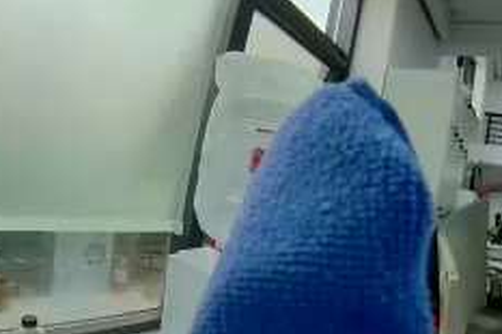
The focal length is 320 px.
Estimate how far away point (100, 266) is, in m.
1.152
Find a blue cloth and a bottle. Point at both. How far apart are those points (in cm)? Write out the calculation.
Blue cloth: at (298, 270), depth ≈ 5.2 cm
Bottle: at (259, 89), depth ≈ 65.4 cm
Gap across the image ≈ 25.7 cm
Depth gap = 65.4 - 5.2 = 60.2 cm
Distance = sqrt(gap across the image^2 + depth gap^2) = sqrt(25.7^2 + 60.2^2) = 65.5 cm
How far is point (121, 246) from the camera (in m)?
1.216
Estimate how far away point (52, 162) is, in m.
0.870
